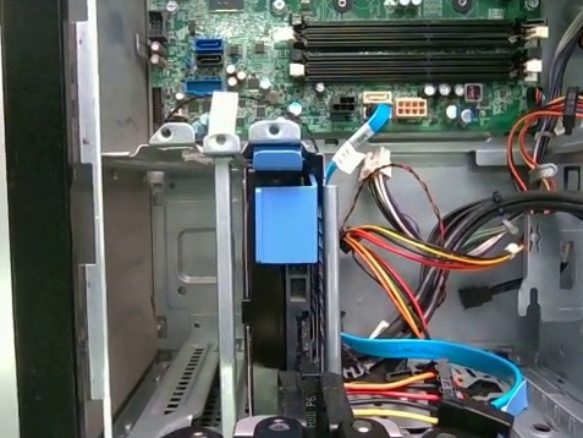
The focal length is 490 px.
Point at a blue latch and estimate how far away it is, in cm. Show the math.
Pixel: (286, 211)
Endpoints: (286, 187), (286, 263)
Size in the image = 263 - 187 = 76 px
Real size ≈ 2.6 cm
Distance = focal length × real size / size in the image = 490 × 2.6 / 76 = 16.8 cm
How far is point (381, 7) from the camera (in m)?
0.30
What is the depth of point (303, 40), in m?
0.29
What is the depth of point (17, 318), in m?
0.15
